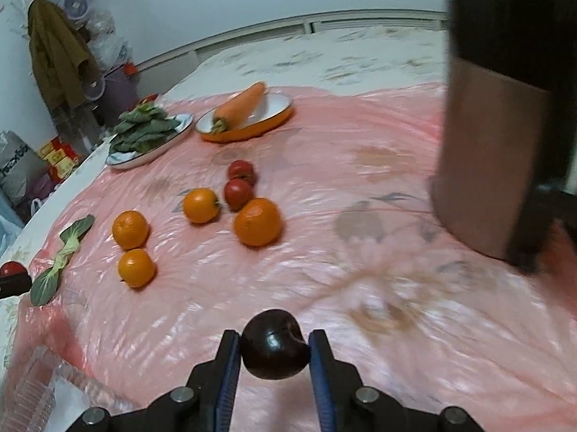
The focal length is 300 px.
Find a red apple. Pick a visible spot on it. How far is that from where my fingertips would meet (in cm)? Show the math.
Where the fingertips would meet: pixel (276, 342), depth ~ 12.9 cm
Red apple: pixel (237, 192), depth ~ 30.4 cm
Forward = object depth - fingertip depth = 30.4 - 12.9 = 17.5 cm
Right of the fingertips ~ -3.9 cm
Down from the fingertips ~ -10.7 cm
Distance = sqrt(forward**2 + right**2 + down**2) = sqrt(17.5**2 + (-3.9)**2 + (-10.7)**2) = 20.9 cm
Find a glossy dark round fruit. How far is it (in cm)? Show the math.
Location: (272, 345)
Edge pixels: (257, 314), (286, 377)
Apparent size = sqrt((286 - 257)**2 + (377 - 314)**2) = 69 px
Physical size ~ 2.7 cm
Depth = focal length * physical size / apparent size = 300 * 2.7 / 69 = 11.7 cm
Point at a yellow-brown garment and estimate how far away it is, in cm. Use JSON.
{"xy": [62, 61], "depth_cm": 108.4}
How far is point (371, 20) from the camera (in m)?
1.296
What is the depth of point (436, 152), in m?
0.310
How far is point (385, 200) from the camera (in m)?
0.273
